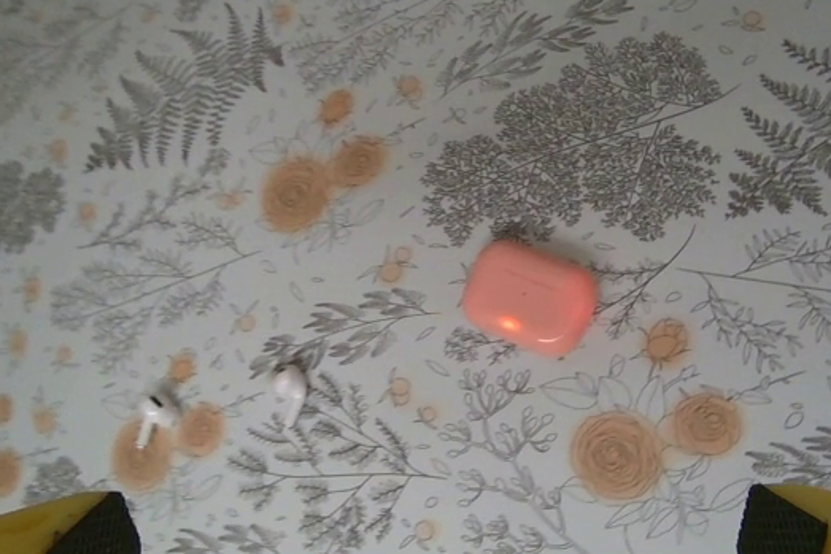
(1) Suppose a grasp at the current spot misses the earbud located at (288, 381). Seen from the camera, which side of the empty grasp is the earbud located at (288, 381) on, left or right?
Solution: left
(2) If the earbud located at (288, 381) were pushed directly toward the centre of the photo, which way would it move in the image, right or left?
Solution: right
